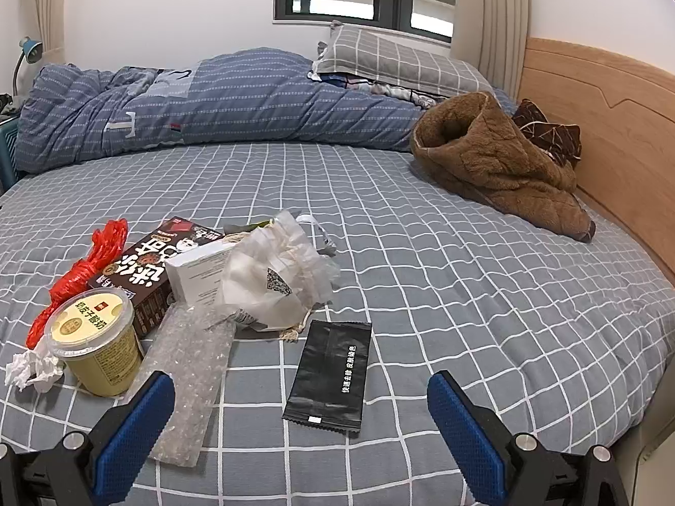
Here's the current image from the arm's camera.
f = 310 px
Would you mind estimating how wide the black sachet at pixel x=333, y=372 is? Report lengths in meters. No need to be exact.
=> Around 0.06 meters across.
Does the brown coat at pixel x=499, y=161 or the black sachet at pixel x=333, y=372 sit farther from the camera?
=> The brown coat.
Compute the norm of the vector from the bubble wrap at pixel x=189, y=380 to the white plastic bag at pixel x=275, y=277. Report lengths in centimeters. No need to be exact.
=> I'd say 12 centimeters.
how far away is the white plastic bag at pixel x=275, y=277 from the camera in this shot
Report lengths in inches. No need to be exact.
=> It's 11 inches away.
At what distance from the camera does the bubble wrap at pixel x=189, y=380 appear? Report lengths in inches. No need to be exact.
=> About 10 inches from the camera.
